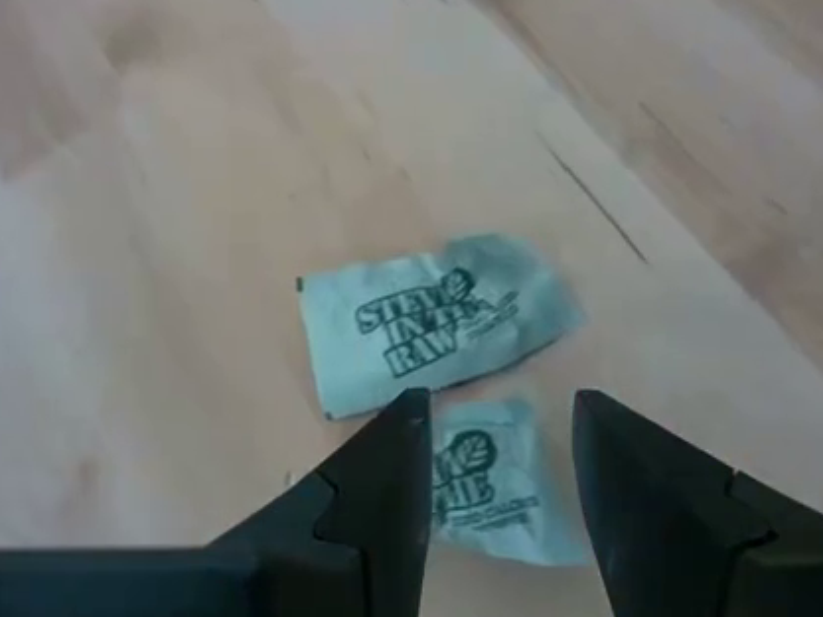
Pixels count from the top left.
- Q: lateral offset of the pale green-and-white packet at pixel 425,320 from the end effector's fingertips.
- left 1.4 centimeters
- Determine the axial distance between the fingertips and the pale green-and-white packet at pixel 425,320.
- 3.0 centimeters
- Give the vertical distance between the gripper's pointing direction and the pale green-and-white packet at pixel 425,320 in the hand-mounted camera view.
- up 0.6 centimeters
